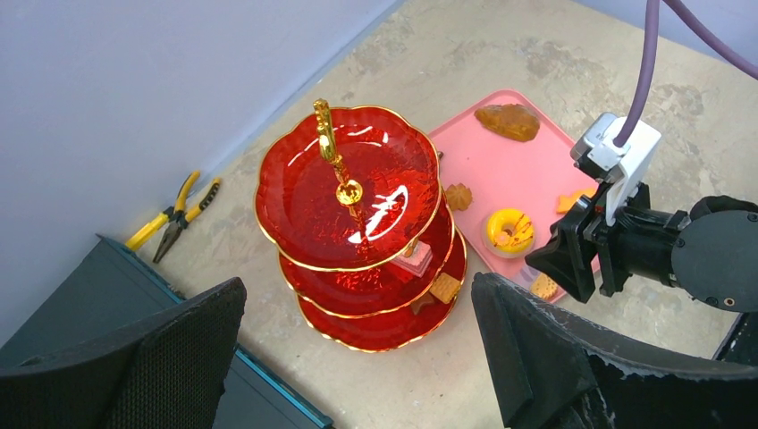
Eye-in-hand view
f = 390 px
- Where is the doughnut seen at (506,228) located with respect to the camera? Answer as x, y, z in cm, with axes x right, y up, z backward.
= (16.5, -1.4, -52.1)
